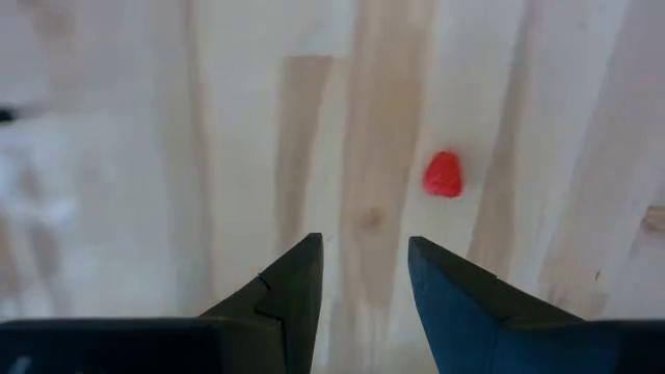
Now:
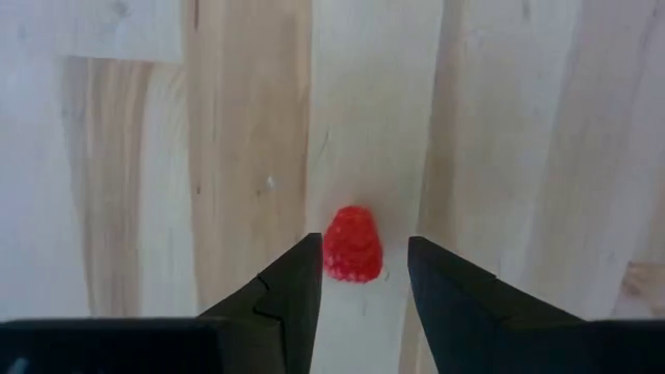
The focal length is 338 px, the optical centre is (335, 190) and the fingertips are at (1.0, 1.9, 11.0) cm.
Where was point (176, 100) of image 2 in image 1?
[342, 84]
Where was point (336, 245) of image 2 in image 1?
[434, 174]
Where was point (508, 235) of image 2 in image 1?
[553, 181]
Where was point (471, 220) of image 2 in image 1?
[525, 170]
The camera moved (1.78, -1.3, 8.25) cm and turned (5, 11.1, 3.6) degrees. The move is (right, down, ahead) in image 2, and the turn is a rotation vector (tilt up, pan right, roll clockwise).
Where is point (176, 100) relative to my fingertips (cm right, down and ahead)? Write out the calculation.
Same point in image 1: (342, 84)
Lens distortion: small
With the camera's turn undone = (342, 84) rotated by (-5, -11.1, -3.6) degrees = (271, 116)
Shift in x = 271 − 176 = 95 px
Pixels from centre = 271 − 335 = -64 px
Depth = (focal length × move right − pixels from centre × move ahead) ÷ shift = (338 × 1.78 − (-64) × 8.25) ÷ 95 = (601.64 − (-528)) ÷ 95 = 1129.64 ÷ 95 = 11.9 cm
Right of the camera = (x − centre x) × depth ÷ focal length = (176 − 335) × 11.9 ÷ 338 = -5.6 cm
Down from the camera = (y − centre y) × depth ÷ focal length = (100 − 190) × 11.9 ÷ 338 = -3.2 cm
From the fingertips = (right, down, depth) − fingertips = (-5.6, -3.2, 11.9) − (1.0, 1.9, 11.0) = (-6.6, -5.1, 0.9) cm
If I closed now, would that point be between the fingertips? no
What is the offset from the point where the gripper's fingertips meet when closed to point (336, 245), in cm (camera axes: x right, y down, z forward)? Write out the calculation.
Same point in image 1: (434, 174)
Lens distortion: small
With the camera's turn undone = (434, 174) rotated by (-5, -11.1, -3.6) degrees = (366, 200)
Shift in y = 200 − 245 = -45 px
Pixels from centre = 200 − 190 = 10 px
Depth = (focal length × move down − pixels from centre × move ahead) ÷ shift = (338 × (-1.3) − 10 × 8.25) ÷ (-45) = (-439.4 − 82.5) ÷ (-45) = -521.9 ÷ (-45) = 11.6 cm
Right of the camera = (x − centre x) × depth ÷ focal length = (336 − 335) × 11.6 ÷ 338 = 0.0 cm
Down from the camera = (y − centre y) × depth ÷ focal length = (245 − 190) × 11.6 ÷ 338 = 1.9 cm
From the fingertips = (right, down, depth) − fingertips = (0.0, 1.9, 11.6) − (1.0, 1.9, 11.0) = (-1.0, 0.0, 0.6) cm
If I closed now, would that point be between the fingertips? maybe
